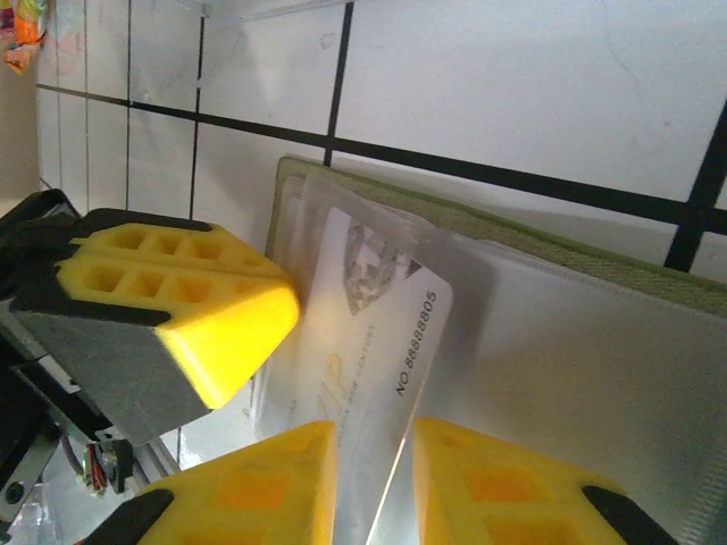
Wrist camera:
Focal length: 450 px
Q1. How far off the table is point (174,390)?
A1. around 4.8 centimeters

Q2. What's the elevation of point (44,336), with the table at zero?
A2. around 7.5 centimeters

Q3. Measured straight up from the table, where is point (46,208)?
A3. around 6.2 centimeters

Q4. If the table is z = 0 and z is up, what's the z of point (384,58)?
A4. around 0.0 centimeters

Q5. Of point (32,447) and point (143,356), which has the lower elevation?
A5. point (143,356)

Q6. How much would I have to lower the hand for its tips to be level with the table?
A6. around 3.0 centimeters

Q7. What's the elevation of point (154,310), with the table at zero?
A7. around 5.3 centimeters

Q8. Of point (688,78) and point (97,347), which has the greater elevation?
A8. point (97,347)

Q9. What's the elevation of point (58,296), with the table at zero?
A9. around 7.2 centimeters

